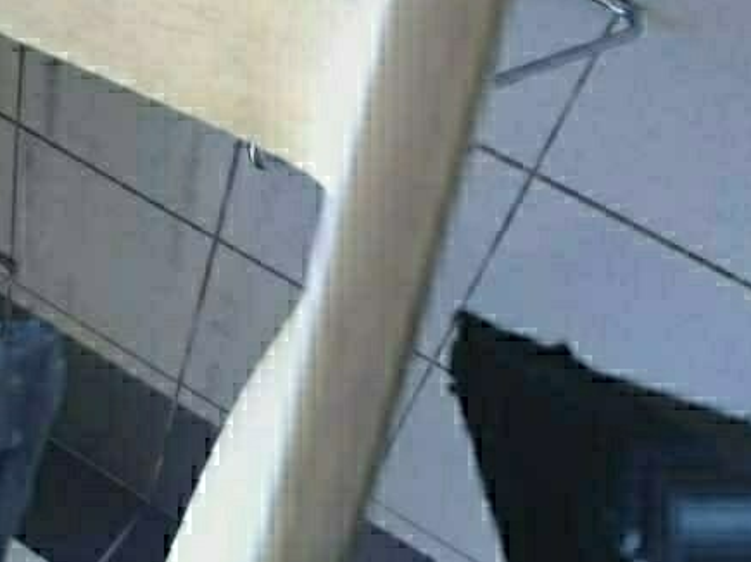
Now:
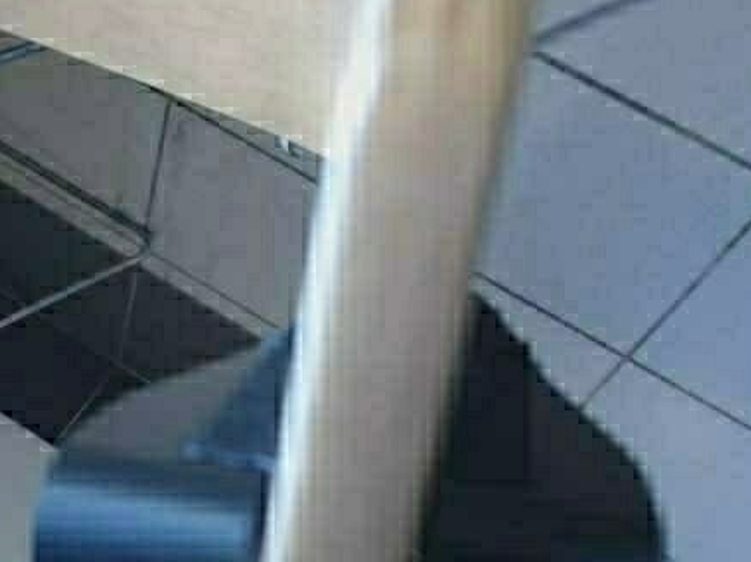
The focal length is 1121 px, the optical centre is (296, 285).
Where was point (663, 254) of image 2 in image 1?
[465, 257]
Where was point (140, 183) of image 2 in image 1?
[0, 211]
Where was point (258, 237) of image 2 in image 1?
[108, 260]
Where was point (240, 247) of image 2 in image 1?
[94, 272]
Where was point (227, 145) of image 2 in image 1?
[73, 167]
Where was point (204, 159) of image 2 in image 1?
[55, 183]
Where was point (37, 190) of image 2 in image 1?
out of view
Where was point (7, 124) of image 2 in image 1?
out of view
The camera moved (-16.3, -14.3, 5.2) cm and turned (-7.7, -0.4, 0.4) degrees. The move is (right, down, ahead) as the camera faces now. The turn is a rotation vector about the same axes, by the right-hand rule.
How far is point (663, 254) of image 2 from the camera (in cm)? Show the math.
In image 1: (465, 257)
Lens distortion: small
Without the rotation = (465, 257) rotated by (7.7, 0.4, -0.4) degrees = (474, 103)
Shift in x = 474 - 663 = -189 px
Pixels from centre = 474 - 296 = 178 px
Depth = (focal length * move right - pixels from centre * move ahead) / shift = (1121 * (-16.3) - 178 * 5.2) / (-189) = (-18272.3 - 925.6) / (-189) = -19197.9 / (-189) = 101.6 cm
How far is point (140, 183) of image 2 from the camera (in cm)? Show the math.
In image 1: (0, 211)
Lens distortion: small
Without the rotation = (0, 211) rotated by (7.7, 0.4, -0.4) degrees = (2, 60)
Shift in x = 2 - 140 = -138 px
Pixels from centre = 2 - 296 = -294 px
Depth = (focal length * move right - pixels from centre * move ahead) / shift = (1121 * (-16.3) - (-294) * 5.2) / (-138) = (-18272.3 - (-1528.8)) / (-138) = -16743.5 / (-138) = 121.3 cm
